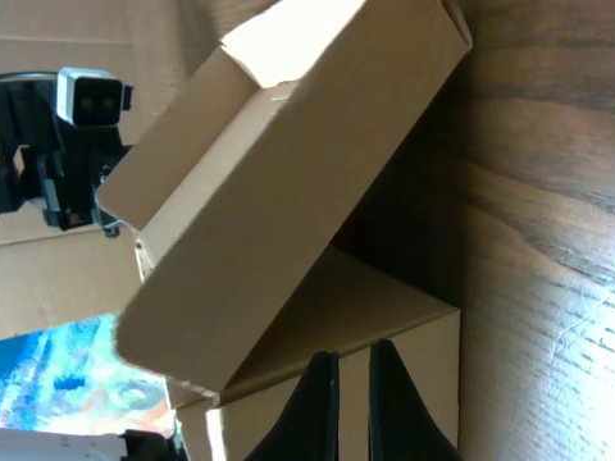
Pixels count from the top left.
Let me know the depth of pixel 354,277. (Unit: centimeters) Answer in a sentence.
Along the camera's viewing axis, pixel 354,277 is 19.7 cm out.
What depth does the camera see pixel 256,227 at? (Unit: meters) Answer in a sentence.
In this image, the depth of pixel 256,227 is roughly 0.108 m.
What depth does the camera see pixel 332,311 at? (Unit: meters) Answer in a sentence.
The distance between the lens and pixel 332,311 is 0.163 m.
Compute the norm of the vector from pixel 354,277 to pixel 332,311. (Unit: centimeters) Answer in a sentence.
Pixel 354,277 and pixel 332,311 are 3.8 cm apart.
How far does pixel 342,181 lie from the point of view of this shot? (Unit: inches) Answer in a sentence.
The estimated depth of pixel 342,181 from the camera is 4.6 in.
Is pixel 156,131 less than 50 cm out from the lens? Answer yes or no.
Yes
